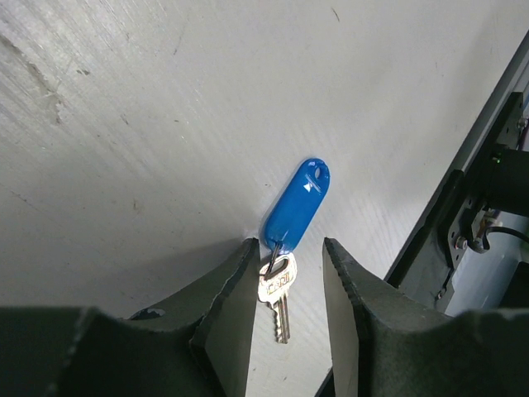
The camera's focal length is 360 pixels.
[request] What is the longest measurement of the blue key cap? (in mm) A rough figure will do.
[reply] 48
